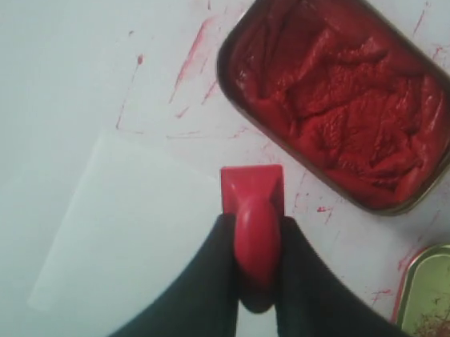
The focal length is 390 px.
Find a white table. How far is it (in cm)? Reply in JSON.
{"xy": [192, 56], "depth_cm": 22.5}
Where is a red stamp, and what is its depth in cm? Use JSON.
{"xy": [254, 193], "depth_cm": 10.9}
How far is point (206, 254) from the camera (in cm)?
10.0
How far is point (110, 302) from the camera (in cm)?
22.3
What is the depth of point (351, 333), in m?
0.07
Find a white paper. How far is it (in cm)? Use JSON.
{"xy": [127, 217], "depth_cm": 22.3}
